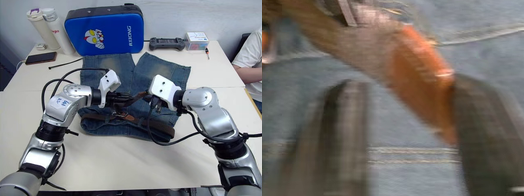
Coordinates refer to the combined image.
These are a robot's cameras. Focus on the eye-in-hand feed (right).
When the point at (512, 146) and the point at (520, 24) are compared by distance to the camera, the closer is the point at (512, 146).
The front-to-back separation from the point at (440, 107) back to the point at (409, 4) is 16.8 centimeters.
Measured from the camera, the closer of the point at (510, 178) and the point at (442, 110) is the point at (510, 178).
From the lens, the point at (501, 179) is about 6.6 centimeters away.
